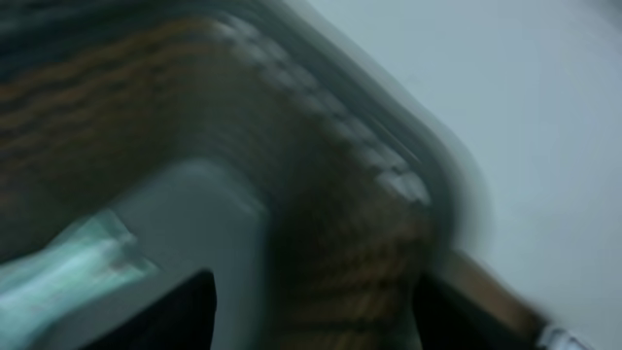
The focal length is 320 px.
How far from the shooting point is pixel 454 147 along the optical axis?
1.560ft

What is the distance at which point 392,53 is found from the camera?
45.1 centimetres

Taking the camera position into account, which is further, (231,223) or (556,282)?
(556,282)

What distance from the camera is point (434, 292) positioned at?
0.260 ft

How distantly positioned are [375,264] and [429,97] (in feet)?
0.934

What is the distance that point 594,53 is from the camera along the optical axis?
1.057 ft

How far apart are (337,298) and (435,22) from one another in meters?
0.348

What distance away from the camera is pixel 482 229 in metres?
0.531

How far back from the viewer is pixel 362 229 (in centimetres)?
31.9

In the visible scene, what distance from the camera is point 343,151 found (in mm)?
307

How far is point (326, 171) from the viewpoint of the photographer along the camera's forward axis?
1.099ft

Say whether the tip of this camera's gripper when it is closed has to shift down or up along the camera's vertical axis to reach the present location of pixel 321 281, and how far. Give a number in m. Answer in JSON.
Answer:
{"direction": "down", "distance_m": 0.084}

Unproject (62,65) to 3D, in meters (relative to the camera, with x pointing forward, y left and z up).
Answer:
(0.204, 0.164, 0.072)

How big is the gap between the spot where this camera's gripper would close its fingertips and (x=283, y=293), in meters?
0.333

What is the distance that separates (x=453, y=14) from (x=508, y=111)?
0.141m

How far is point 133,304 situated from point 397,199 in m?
0.300

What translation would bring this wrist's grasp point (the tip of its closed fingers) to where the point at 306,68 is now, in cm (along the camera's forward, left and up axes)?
(18.5, 0.5, 12.9)

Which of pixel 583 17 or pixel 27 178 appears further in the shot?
pixel 583 17

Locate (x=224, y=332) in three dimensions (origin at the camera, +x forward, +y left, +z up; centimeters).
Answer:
(35.5, 10.0, -17.8)

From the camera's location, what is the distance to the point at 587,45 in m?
0.321

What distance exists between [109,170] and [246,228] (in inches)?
7.06

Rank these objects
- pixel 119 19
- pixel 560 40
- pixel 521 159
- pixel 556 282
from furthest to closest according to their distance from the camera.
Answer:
1. pixel 556 282
2. pixel 521 159
3. pixel 560 40
4. pixel 119 19

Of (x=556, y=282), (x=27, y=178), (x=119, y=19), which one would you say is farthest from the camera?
(x=556, y=282)

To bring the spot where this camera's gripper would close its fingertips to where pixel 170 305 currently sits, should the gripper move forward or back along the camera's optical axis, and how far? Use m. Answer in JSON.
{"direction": "back", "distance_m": 0.026}

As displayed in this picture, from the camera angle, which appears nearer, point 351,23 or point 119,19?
point 119,19

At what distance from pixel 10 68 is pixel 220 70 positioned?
0.539ft

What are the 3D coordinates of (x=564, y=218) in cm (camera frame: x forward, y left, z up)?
(43.6, -35.0, -5.9)
